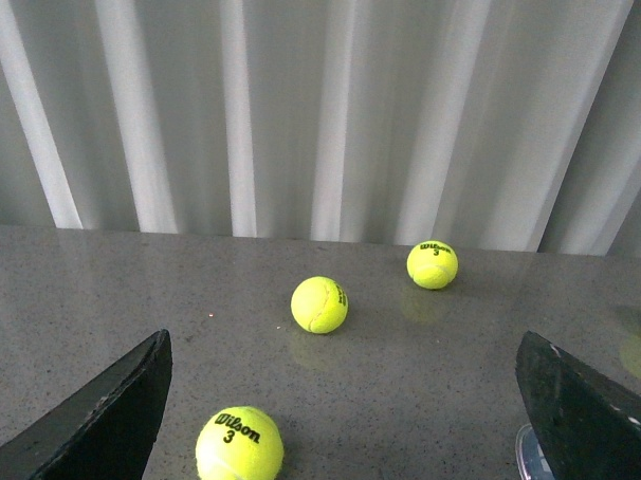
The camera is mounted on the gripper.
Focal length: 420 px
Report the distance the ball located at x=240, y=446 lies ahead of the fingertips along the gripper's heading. About 0.122 meters
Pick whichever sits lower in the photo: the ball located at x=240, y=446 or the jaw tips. The ball located at x=240, y=446
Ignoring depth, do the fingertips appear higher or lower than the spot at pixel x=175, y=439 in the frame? Higher
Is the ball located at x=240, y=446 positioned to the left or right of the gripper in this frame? Left
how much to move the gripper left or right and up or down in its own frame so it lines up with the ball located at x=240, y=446 Left by 0.054 meters / down by 0.205 meters
